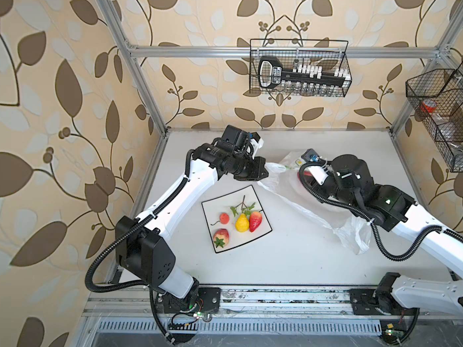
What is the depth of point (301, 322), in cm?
71.9
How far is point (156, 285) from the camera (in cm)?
45.5
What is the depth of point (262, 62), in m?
0.823
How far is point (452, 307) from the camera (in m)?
0.489
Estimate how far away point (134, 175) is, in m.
1.011
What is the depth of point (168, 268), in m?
0.477
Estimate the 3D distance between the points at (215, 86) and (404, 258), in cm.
93.1
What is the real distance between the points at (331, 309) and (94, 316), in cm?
71.5
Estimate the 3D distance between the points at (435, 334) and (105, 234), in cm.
107.8
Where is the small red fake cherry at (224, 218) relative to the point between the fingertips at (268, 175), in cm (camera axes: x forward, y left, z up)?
11.3, 15.8, -16.7
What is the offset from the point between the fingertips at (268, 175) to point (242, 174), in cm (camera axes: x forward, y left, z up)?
-10.7, 7.5, 1.2
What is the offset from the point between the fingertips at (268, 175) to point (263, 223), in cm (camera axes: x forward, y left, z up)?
11.8, 1.5, -18.7
